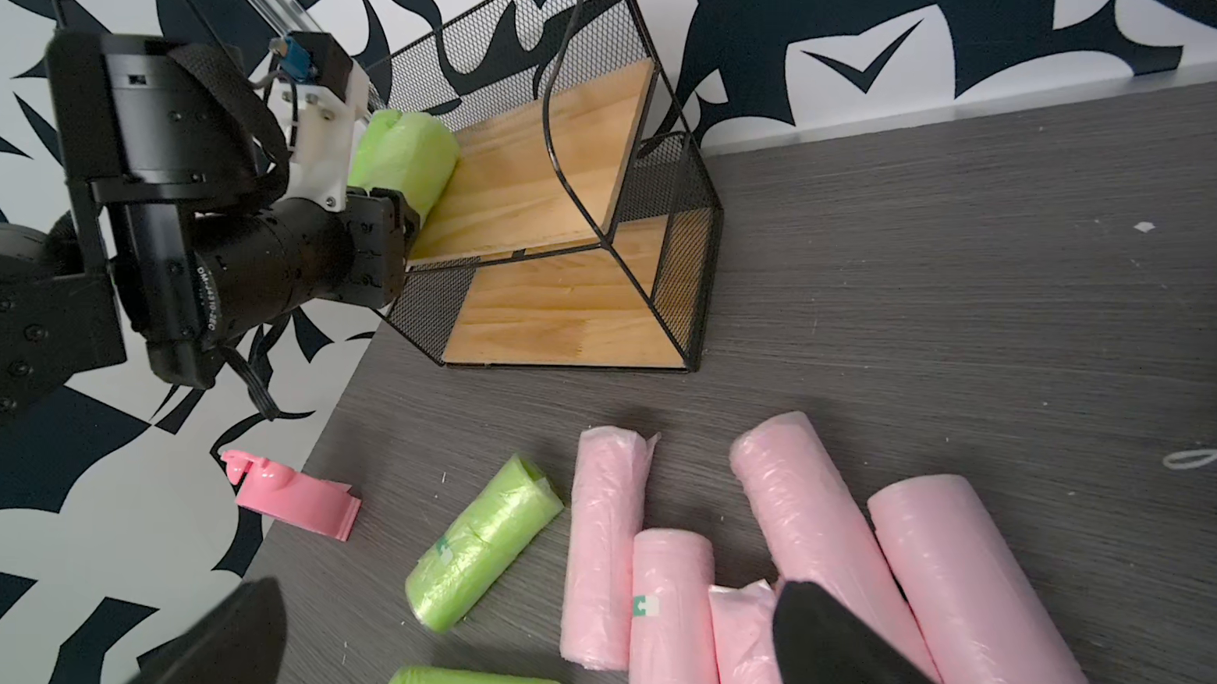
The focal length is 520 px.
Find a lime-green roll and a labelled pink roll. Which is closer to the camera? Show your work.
Lime-green roll: pixel (516, 506), depth ≈ 39.9 cm
Labelled pink roll: pixel (1010, 671), depth ≈ 21.8 cm
Compare the depths: 21.8 < 39.9
Closer to the camera: labelled pink roll
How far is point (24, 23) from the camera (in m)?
0.505
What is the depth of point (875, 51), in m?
0.433
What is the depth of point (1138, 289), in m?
0.296
